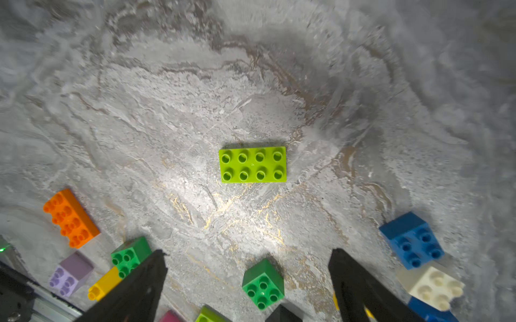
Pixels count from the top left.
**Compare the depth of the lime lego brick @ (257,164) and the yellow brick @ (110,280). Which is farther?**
yellow brick

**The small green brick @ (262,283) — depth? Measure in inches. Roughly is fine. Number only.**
7

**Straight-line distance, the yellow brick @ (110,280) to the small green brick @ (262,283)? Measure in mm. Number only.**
172

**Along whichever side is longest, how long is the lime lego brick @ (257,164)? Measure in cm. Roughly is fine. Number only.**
6

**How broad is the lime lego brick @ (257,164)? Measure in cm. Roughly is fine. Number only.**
3

